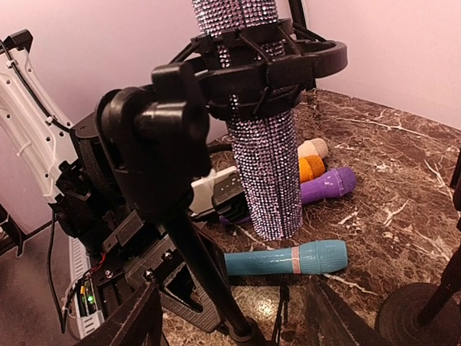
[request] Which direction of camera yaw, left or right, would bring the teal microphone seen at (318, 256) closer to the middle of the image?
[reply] right
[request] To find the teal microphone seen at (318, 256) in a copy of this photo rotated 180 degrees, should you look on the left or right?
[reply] left
